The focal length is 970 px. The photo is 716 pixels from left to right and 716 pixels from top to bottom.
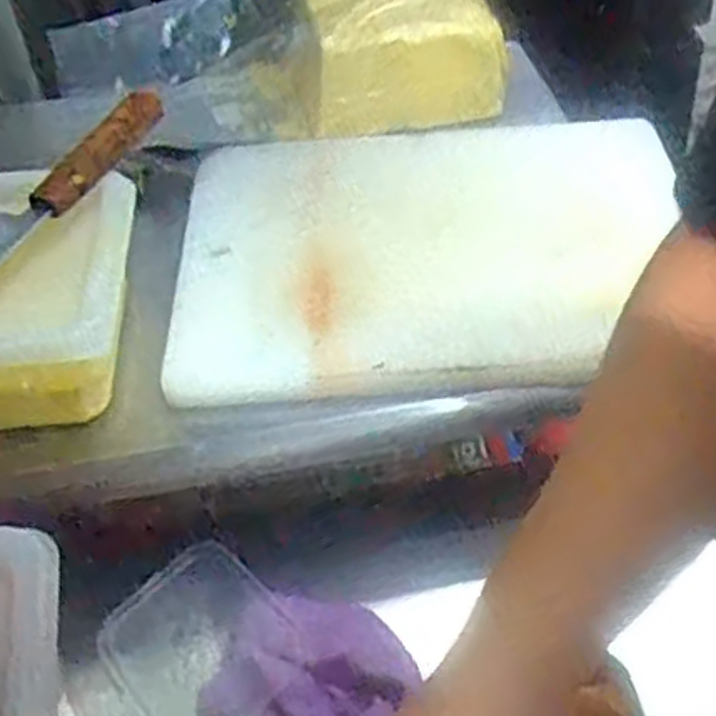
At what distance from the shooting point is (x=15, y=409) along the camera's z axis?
2.009 ft

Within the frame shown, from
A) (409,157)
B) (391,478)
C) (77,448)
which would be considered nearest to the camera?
(77,448)

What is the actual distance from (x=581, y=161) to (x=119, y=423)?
18.18 inches

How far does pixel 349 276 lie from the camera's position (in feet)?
2.492

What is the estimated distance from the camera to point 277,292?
0.744 meters

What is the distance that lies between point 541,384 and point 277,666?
254 millimetres

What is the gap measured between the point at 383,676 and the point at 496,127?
1.616 feet

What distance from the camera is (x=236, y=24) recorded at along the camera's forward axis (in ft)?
2.980

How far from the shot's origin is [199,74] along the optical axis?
3.004 feet

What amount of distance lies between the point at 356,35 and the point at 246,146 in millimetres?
136

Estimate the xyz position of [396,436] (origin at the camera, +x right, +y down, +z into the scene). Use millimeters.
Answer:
(26, 53, 659)

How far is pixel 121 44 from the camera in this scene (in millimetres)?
895

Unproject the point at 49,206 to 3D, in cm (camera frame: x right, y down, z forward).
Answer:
(-20.1, -9.9, 63.8)

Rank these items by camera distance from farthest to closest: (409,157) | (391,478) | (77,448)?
(409,157) → (391,478) → (77,448)

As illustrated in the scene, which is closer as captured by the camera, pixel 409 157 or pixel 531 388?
pixel 531 388

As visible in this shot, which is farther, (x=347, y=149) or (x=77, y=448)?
(x=347, y=149)

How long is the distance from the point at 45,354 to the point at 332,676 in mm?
268

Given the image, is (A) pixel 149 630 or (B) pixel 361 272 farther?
(B) pixel 361 272

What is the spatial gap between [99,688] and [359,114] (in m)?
0.508

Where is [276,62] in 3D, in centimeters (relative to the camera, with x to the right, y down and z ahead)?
(-7.3, -26.5, 86.9)

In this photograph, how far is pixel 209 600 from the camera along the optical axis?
26.60 inches

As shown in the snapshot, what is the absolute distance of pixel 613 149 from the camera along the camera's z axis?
2.765 feet

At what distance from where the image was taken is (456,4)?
2.774 feet
